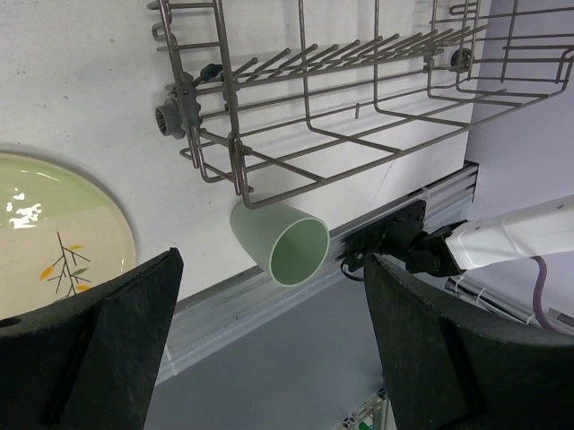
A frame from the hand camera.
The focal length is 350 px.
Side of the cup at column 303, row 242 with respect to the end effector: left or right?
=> right
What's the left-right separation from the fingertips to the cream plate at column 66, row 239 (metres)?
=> left 0.192
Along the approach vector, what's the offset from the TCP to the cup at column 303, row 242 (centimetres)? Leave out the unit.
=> 15.0
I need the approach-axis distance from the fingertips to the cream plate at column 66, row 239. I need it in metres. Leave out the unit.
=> 0.099
